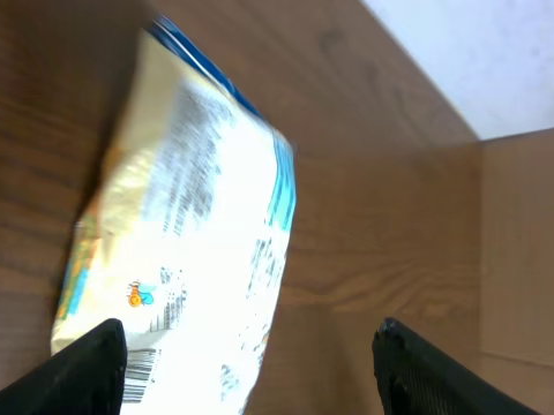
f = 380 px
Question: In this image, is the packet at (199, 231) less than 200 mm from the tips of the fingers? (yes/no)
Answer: yes

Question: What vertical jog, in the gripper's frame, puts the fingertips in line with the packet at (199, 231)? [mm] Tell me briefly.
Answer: Move the gripper 28 mm down.

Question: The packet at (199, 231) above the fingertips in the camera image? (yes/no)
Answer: Yes.

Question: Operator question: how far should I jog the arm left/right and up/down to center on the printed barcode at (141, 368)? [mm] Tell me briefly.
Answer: Move 48 mm left and 69 mm down.

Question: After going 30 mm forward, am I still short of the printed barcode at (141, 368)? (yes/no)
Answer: yes

